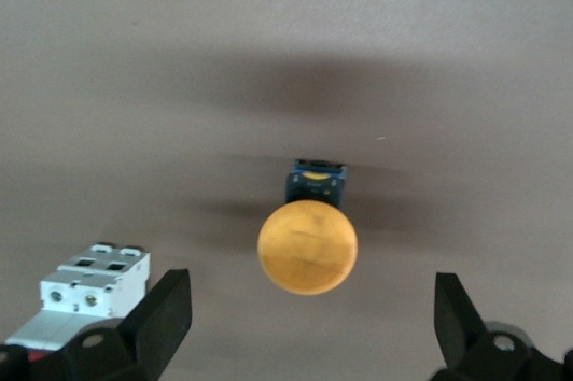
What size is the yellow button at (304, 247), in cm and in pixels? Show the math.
True size ≈ 3.9 cm
Edge pixels: (257, 247), (357, 247)
Size in pixels = 357 − 257 = 100 px
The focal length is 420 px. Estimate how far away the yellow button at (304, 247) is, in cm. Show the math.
Depth = focal length × true size / size in pixels = 420 × 3.9 / 100 = 16.4 cm
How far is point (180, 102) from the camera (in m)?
0.229
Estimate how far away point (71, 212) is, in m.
0.243
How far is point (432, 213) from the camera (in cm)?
24.1
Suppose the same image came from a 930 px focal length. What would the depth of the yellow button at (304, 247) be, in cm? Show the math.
Depth = focal length × true size / size in pixels = 930 × 3.9 / 100 = 36.3 cm
